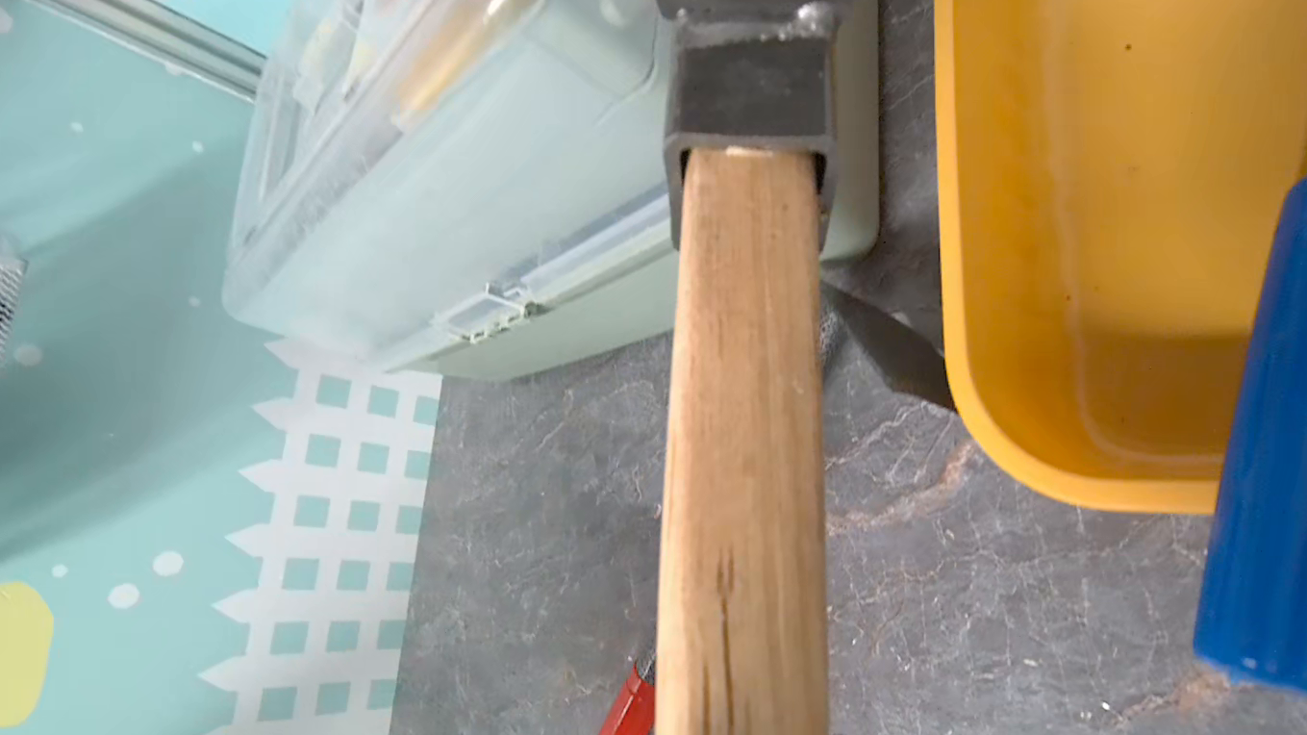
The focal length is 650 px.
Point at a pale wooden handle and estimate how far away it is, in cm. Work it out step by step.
Location: (742, 646)
Opposite edges: (660, 591), (823, 591)
Size in pixels = 823 - 660 = 163 px
True size: about 2.1 cm
Distance from the camera = focal length * true size / size in pixels = 650 * 2.1 / 163 = 8.4 cm
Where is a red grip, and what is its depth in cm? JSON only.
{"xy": [627, 726], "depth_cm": 37.6}
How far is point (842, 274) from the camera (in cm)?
34.6
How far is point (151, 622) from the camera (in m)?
0.581
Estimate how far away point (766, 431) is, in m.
0.091
